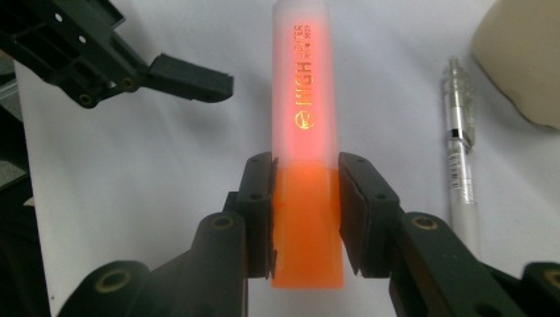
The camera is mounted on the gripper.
Between the point at (214, 233) and the highlighter @ (304, 119), the distance is 42 millimetres.
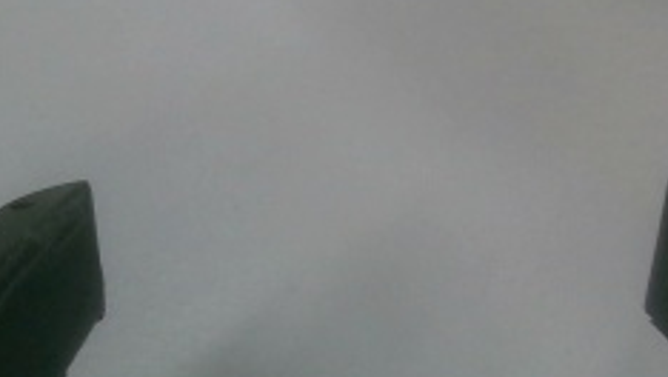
Between the point at (629, 235) and the point at (603, 369), the distance is 48 millimetres.
